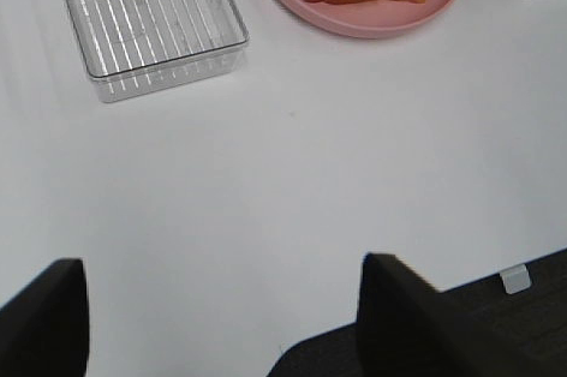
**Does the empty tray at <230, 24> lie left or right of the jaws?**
Right, as far as I can tell.

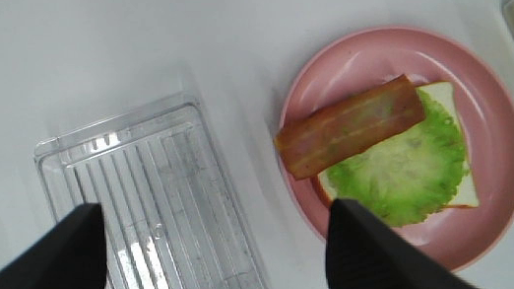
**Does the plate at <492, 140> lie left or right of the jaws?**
Right, as far as I can tell.

